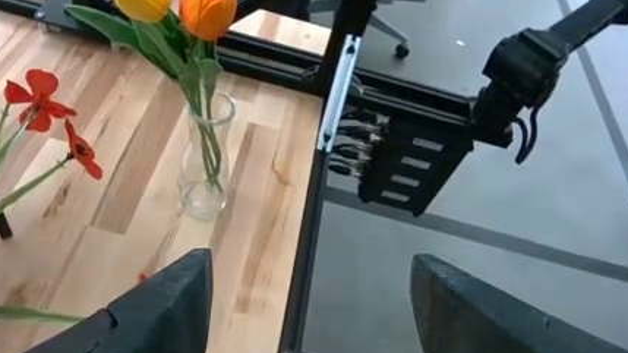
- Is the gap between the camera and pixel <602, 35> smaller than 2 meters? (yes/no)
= No.
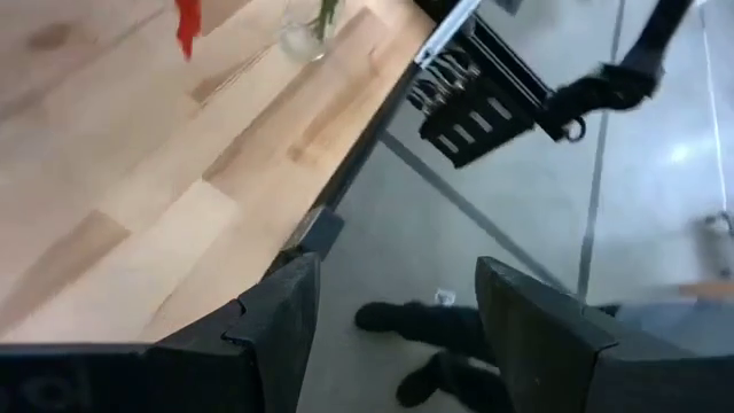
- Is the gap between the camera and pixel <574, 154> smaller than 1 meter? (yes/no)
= No.
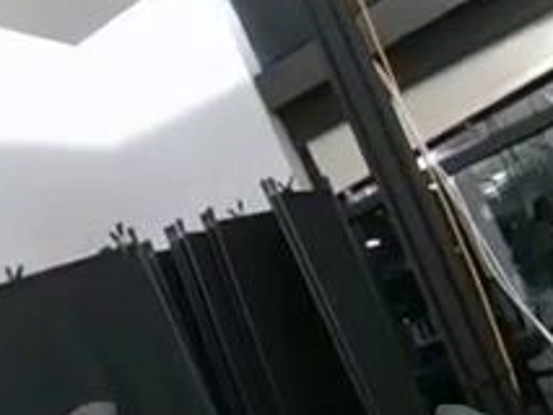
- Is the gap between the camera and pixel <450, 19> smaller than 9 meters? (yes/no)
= Yes.
